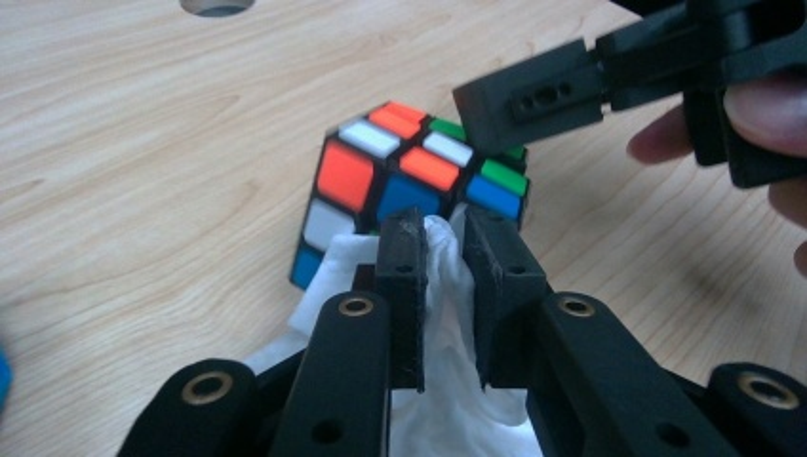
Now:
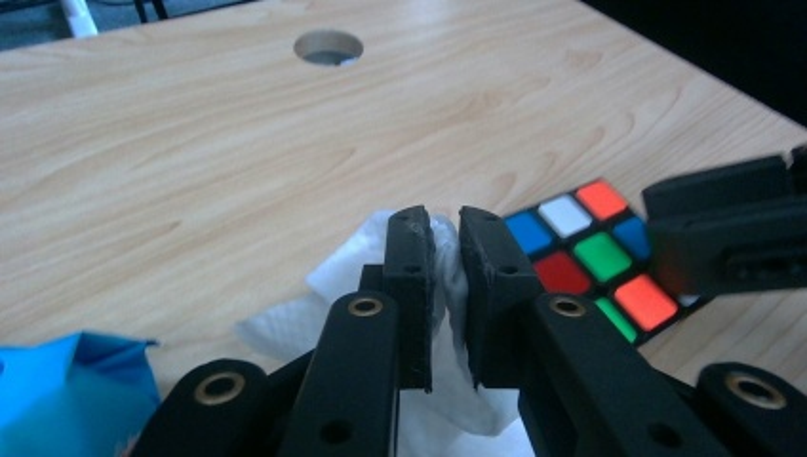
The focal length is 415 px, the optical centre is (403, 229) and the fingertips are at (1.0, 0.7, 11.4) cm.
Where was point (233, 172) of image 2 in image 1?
[104, 127]
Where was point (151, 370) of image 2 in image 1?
out of view
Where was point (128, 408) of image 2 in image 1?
out of view
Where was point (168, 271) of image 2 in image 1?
[26, 228]
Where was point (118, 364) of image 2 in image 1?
out of view
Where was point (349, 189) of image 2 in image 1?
[230, 134]
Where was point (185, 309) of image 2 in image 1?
[44, 262]
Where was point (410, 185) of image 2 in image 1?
[295, 126]
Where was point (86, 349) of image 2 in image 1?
out of view
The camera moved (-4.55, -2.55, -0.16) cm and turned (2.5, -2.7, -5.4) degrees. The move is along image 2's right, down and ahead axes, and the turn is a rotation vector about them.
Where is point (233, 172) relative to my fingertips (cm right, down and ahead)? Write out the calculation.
Match in image 1: (104, 127)
Lens distortion: small
Without the rotation = (104, 127) rotated by (-2.5, 2.7, 5.4) degrees = (145, 123)
Shift in x = 145 - 233 = -88 px
Pixels from centre = 145 - 403 = -258 px
Depth = (focal length * move right - pixels from centre * move ahead) / shift = (415 * (-4.55) - (-258) * (-0.16)) / (-88) = (-1888.25 - 41.28) / (-88) = -1929.53 / (-88) = 21.9 cm
Right of the camera = (x - centre x) * depth / focal length = (233 - 403) * 21.9 / 415 = -9.0 cm
Down from the camera = (y - centre y) * depth / focal length = (172 - 229) * 21.9 / 415 = -3.0 cm
Offset = (right, down, depth) - fingertips = (-9.0, -3.0, 21.9) - (1.0, 0.7, 11.4) = (-10.0, -3.7, 10.5) cm
Between the fingers? no
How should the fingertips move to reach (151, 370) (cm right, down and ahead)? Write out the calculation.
Match in image 1: out of view, so can't triangulate
Estimated depth ~ 14.3 cm
Right of the camera = (x - centre x) * depth / focal length = (151 - 403) * 14.3 / 415 = -8.7 cm
Down from the camera = (y - centre y) * depth / focal length = (370 - 229) * 14.3 / 415 = 4.9 cm
Offset = (right, down, depth) - fingertips = (-8.7, 4.9, 14.3) - (1.0, 0.7, 11.4) = (-9.7, 4.2, 2.9) cm
Between the fingers? no
